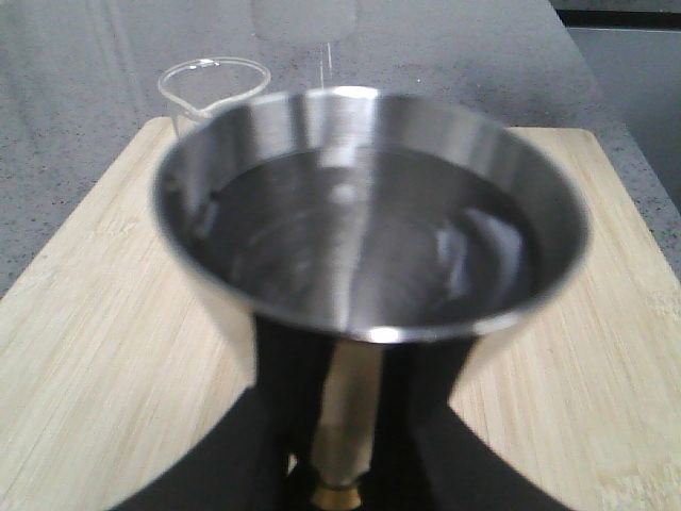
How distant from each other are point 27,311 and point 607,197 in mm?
268

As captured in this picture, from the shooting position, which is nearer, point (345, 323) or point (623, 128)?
point (345, 323)

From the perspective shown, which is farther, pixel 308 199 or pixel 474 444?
pixel 308 199

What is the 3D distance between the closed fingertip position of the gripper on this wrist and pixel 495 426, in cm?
7.8

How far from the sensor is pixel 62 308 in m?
0.21

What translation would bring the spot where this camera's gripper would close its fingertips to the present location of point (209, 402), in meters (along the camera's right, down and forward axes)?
(-0.044, 0.024, 0.061)

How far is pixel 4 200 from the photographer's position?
0.30 meters

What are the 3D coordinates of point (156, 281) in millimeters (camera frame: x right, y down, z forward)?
(-78, 20, 222)

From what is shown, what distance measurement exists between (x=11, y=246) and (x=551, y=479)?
10.40 inches

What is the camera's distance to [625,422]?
170 millimetres

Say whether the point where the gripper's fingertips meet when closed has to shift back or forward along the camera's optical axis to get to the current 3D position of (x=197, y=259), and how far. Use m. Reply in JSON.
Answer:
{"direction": "back", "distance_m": 0.021}

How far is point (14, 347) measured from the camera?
0.20 metres

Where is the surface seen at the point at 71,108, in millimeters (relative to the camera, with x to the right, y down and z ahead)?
(-200, -94, 394)

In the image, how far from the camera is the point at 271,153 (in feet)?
0.36

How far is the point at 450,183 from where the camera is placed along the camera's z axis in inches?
4.38

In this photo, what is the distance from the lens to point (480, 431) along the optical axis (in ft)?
0.55

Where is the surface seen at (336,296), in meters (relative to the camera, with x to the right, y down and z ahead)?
(-0.001, 0.014, 0.115)

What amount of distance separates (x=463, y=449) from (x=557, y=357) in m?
0.13

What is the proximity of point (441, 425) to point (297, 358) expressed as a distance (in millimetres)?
29

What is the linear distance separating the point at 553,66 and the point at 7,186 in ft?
1.36

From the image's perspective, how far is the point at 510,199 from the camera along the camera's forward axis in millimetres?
105

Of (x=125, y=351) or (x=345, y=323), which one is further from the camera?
(x=125, y=351)

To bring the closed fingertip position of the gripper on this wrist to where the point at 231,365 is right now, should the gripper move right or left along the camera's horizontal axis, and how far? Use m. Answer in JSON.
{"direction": "left", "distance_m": 0.039}

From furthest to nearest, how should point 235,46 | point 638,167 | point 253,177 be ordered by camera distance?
1. point 235,46
2. point 638,167
3. point 253,177

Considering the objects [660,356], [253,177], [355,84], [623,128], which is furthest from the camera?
[355,84]

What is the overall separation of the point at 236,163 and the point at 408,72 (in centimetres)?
36.4

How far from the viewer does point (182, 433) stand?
0.17 meters
